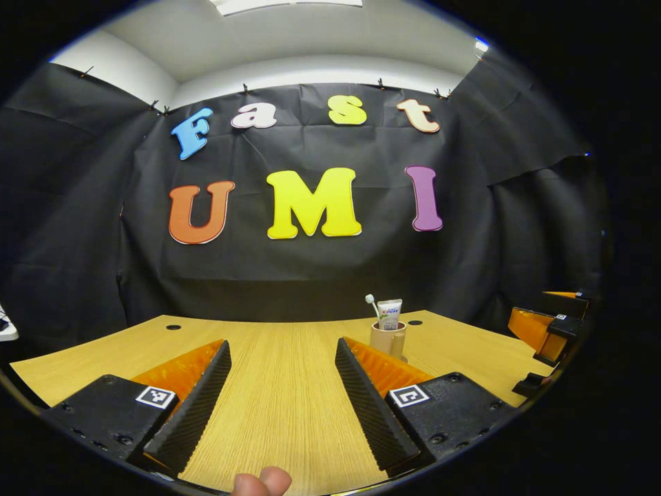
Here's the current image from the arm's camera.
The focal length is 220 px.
the spot at pixel 301,135 depth from viewpoint = 64.3 centimeters.
the spot at pixel 314,160 depth value = 63.4 centimeters.
Distance (the spot at pixel 211,173, the spot at pixel 301,135) = 33.2 centimeters.
distance from camera to the spot at pixel 224,292 = 57.1 centimeters.
straight-line distance the spot at pixel 314,160 to the spot at pixel 215,115 = 47.1 centimeters.
viewer distance to the spot at pixel 193,202 = 58.7 centimeters.
the spot at pixel 215,115 depth (from camera) = 62.3 centimeters.
